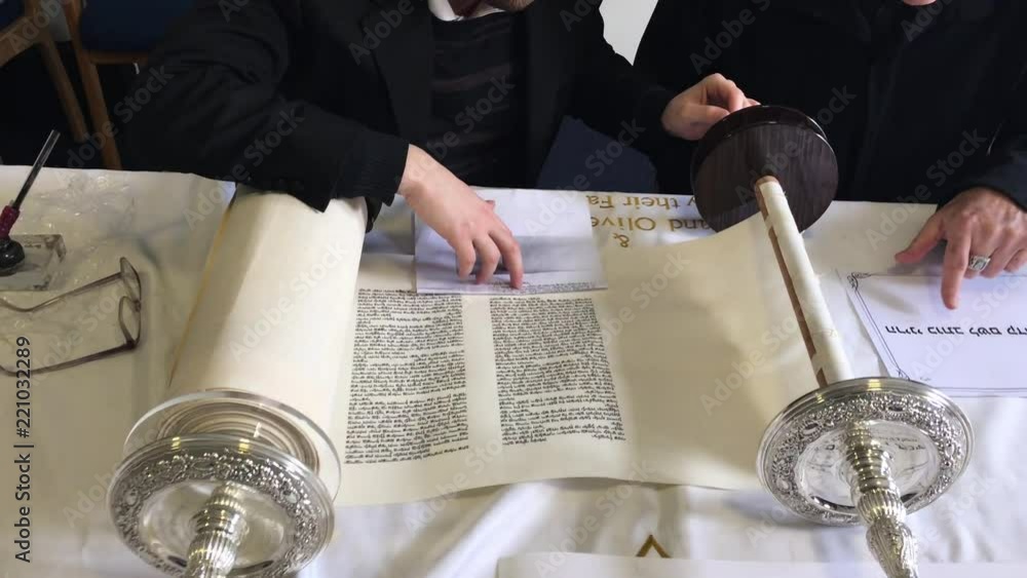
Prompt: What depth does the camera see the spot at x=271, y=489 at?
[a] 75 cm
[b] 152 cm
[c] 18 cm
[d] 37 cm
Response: a

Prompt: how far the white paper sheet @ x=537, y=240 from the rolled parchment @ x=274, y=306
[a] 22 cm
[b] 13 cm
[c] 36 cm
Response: c

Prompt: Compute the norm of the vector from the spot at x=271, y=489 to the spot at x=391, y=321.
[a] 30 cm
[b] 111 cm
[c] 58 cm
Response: a

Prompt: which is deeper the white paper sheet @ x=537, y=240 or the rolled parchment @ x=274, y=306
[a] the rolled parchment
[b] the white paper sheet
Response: b

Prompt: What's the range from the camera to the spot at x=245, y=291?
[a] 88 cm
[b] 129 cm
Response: a

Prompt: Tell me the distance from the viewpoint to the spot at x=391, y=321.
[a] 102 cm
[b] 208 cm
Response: a

